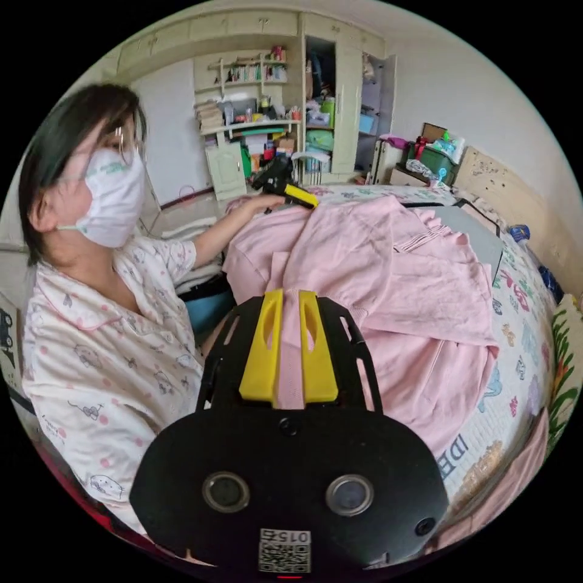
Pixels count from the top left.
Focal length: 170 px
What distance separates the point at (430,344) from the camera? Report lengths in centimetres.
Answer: 26.8
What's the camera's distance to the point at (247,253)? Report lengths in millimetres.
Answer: 474
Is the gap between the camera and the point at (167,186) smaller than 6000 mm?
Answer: yep
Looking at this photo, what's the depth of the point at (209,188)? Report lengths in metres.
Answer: 2.959
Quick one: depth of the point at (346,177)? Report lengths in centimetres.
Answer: 300.8
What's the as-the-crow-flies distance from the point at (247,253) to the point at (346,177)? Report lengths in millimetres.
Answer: 3713
